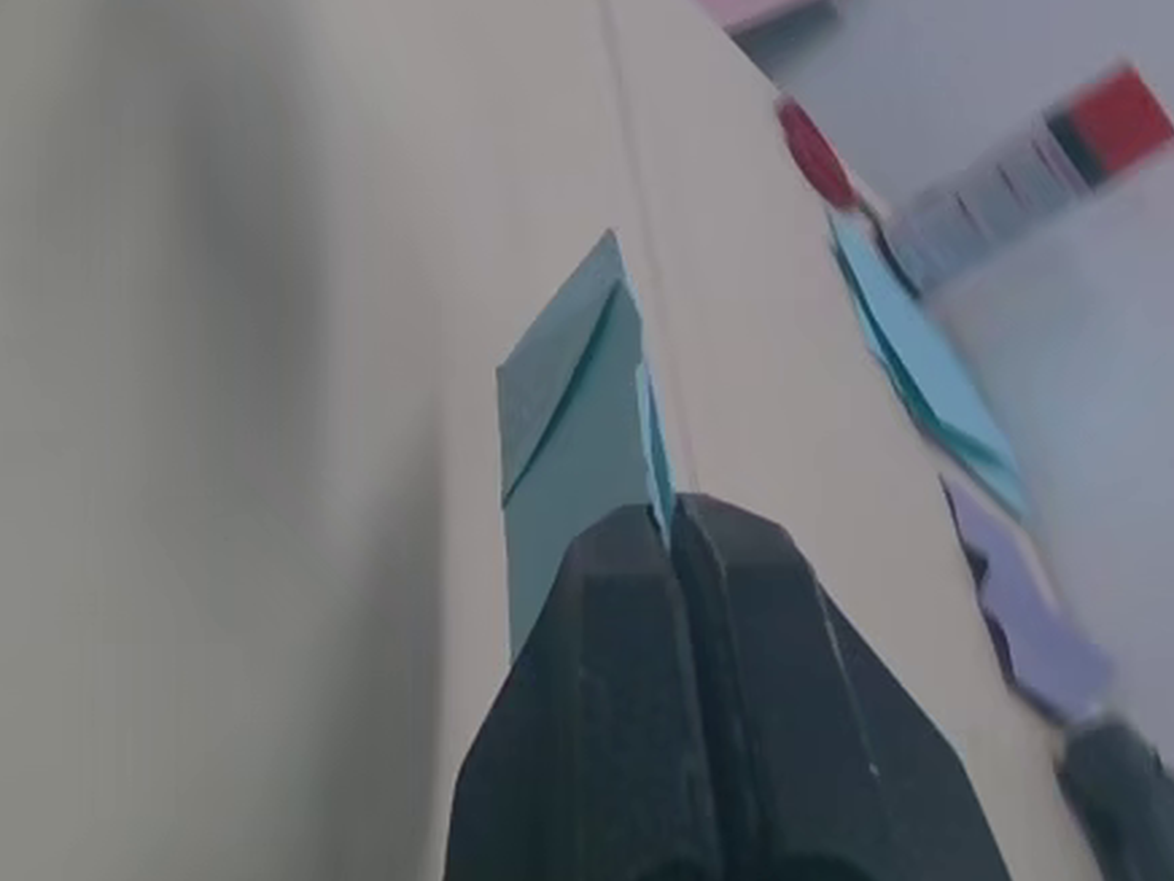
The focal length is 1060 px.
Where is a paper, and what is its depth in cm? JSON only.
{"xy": [930, 375], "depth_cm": 64.6}
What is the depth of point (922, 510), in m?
0.53
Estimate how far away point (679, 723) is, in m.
0.07
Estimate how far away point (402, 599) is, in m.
0.21
